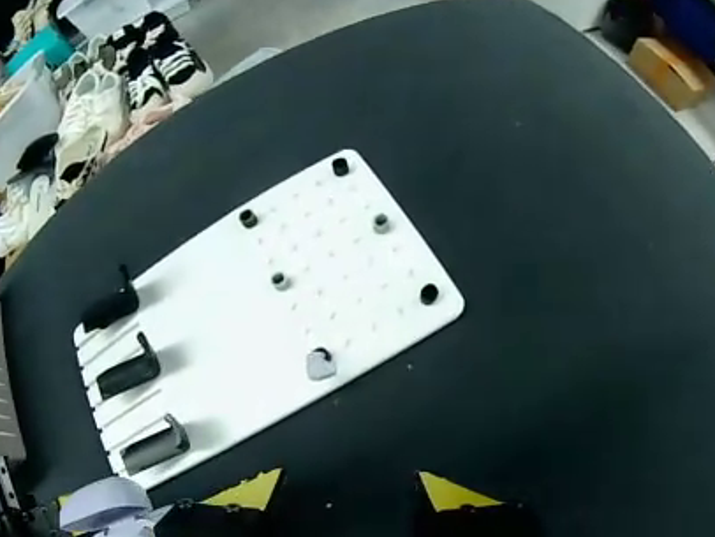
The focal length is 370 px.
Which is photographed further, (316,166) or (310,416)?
(316,166)

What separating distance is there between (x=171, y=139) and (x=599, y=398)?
1.483 ft

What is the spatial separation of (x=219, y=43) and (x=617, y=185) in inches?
84.36

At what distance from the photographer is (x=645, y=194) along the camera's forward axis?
0.265m

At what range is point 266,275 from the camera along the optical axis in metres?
0.261

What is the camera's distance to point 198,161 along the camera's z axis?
325mm

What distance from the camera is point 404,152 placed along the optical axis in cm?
29.8

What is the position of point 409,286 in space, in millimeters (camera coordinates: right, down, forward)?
(35, 11, 247)

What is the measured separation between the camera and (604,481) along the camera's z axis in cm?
18.7

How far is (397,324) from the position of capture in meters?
0.238

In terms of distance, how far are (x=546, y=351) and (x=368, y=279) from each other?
0.133 metres

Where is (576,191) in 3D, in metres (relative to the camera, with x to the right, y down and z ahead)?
(0.182, -0.073, 0.270)

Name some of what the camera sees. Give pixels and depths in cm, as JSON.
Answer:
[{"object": "loose earbud", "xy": [323, 361], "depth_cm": 20.2}]

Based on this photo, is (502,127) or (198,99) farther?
(198,99)

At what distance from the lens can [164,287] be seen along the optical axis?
269 mm

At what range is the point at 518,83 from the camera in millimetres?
322

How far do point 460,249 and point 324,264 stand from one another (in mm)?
97

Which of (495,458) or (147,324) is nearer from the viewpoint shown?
(495,458)
